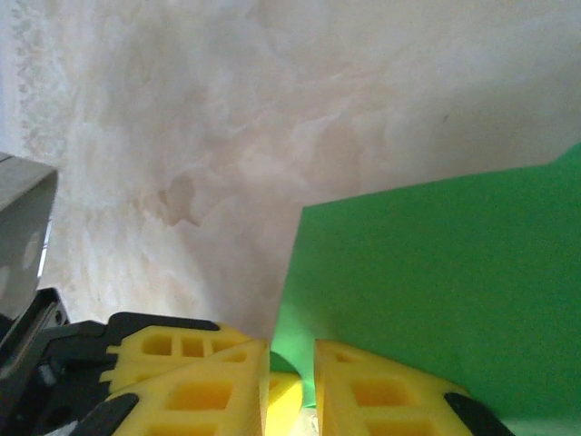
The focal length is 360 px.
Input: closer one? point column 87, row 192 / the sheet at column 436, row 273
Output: the sheet at column 436, row 273
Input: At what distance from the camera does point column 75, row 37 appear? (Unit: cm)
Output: 29.0 centimeters
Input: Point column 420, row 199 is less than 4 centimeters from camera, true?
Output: nope
